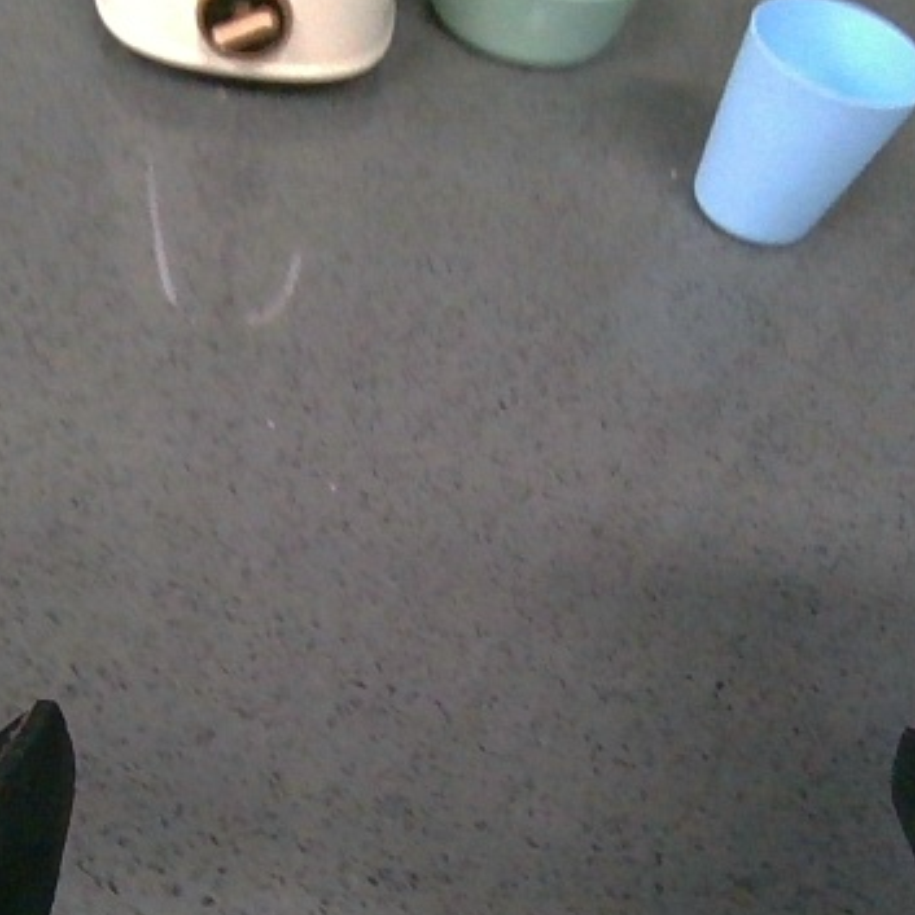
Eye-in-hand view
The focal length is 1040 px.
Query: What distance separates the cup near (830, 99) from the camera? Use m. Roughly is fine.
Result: 0.40 m, roughly.
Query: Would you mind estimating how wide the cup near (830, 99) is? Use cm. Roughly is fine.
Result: I'd say 7 cm.
